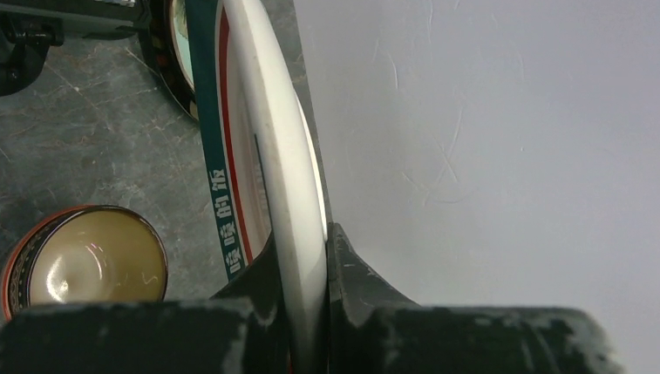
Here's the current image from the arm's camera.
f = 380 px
[request] Say which is more distant from the camera: the spot at pixel (463, 3) or the spot at pixel (72, 97).
[reply] The spot at pixel (463, 3)
[request] How far apart are the spot at pixel (408, 157) and the spot at pixel (463, 3) in real space, point to point (m)? A rough figure will do.
[reply] 0.28m
[request] Next: the spot at pixel (276, 26) or the spot at pixel (13, 286), which is closer to the camera?
[reply] The spot at pixel (13, 286)
[request] the camera and the spot at pixel (408, 157) more than 1m apart? (Y/N)
[reply] N
[request] Check whether the distance from the camera to the spot at pixel (411, 86) is below 0.3m. (Y/N)
[reply] N
[request] dist the spot at pixel (13, 286) to the spot at pixel (72, 97) (m)? A rough figure will do.
[reply] 0.18m
